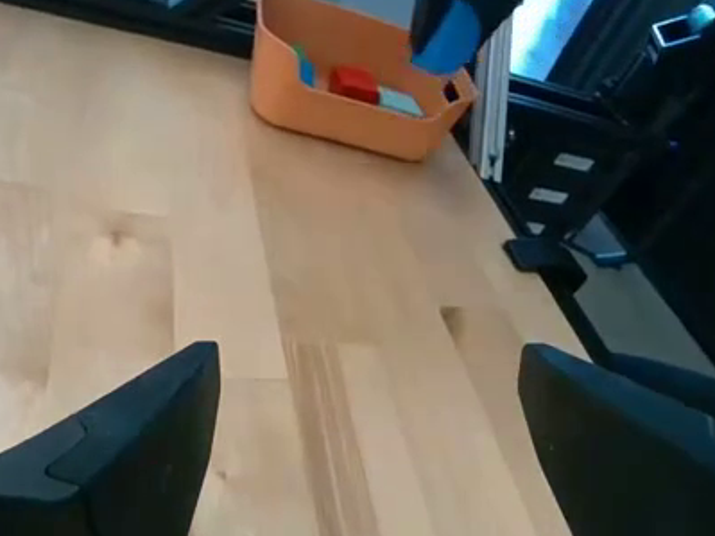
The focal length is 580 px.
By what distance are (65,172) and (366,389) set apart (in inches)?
7.30

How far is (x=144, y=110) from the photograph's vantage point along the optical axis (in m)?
0.351

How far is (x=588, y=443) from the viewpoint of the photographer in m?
0.086

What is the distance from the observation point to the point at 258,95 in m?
0.387

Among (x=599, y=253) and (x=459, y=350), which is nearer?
(x=459, y=350)

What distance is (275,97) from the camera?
381 millimetres

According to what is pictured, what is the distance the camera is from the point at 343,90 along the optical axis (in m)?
0.432

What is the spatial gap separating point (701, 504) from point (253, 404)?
0.186 m

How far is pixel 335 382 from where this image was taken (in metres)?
0.255

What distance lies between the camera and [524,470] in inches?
10.22

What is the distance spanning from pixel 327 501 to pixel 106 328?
0.111 metres

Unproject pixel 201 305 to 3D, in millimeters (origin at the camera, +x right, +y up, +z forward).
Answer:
(-70, -17, 257)

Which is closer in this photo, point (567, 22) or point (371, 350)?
point (371, 350)

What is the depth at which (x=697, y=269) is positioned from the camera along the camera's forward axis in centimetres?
218.2

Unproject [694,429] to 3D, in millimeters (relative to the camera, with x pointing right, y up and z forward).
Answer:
(41, -20, 73)

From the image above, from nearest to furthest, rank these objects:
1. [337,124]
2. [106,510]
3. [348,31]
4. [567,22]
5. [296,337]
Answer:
[106,510], [296,337], [337,124], [348,31], [567,22]

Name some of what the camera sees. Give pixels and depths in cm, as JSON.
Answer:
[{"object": "orange bin", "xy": [355, 119], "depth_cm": 39.4}]

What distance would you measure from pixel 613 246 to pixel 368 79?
221.5 centimetres
